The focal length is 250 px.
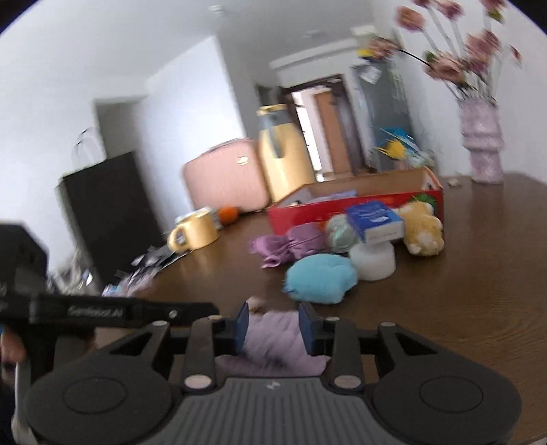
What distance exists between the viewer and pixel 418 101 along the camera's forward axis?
5.950 ft

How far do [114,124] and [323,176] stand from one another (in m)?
4.185

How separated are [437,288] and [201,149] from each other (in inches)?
132.84

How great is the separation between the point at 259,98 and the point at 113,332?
3.802 meters

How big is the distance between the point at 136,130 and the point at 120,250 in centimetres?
377.7

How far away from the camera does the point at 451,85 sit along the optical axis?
3.119 ft

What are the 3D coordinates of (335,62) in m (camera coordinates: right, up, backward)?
(1.115, 3.402, -3.690)

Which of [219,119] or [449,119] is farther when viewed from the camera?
[219,119]

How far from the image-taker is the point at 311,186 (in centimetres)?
66.3

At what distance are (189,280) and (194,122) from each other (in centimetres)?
316.8

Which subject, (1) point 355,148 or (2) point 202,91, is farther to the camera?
(1) point 355,148

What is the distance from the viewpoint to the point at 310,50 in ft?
11.576

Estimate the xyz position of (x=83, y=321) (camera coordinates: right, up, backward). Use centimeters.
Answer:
(-18.1, -7.0, -18.3)

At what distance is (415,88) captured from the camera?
67.83 inches

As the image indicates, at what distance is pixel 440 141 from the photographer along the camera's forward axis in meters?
1.521

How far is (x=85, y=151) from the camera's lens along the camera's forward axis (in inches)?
87.40

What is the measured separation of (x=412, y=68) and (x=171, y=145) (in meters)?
3.174

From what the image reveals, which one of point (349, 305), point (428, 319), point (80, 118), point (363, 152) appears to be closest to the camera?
point (428, 319)

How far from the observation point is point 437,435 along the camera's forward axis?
0.108ft

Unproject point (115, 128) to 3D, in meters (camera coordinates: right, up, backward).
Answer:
(-2.779, 2.077, -3.451)

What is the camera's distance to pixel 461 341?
0.543 feet

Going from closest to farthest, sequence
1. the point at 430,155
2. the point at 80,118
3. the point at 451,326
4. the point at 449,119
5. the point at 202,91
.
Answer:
the point at 451,326 → the point at 449,119 → the point at 430,155 → the point at 80,118 → the point at 202,91
